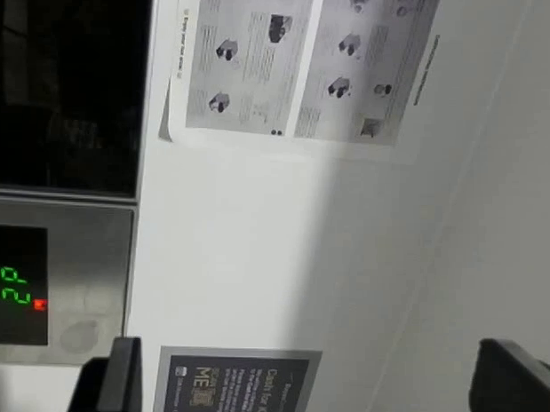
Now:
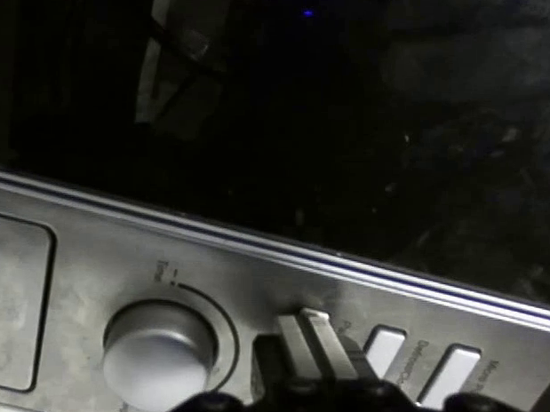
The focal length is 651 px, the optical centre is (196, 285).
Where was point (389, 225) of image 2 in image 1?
out of view
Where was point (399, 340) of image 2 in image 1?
out of view
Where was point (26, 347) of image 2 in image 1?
out of view
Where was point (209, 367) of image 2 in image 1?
out of view
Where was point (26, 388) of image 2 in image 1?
out of view
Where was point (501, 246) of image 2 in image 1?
out of view
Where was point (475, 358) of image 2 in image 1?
out of view
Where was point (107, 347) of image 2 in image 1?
out of view
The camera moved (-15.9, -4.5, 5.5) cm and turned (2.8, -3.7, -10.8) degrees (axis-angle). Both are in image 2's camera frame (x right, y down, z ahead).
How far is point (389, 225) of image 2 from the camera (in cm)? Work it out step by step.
In image 1: out of view, so can't triangulate
Depth by eye ≈ 16.3 cm
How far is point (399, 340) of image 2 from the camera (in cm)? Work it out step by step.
In image 1: out of view, so can't triangulate
Depth by eye ≈ 17.9 cm
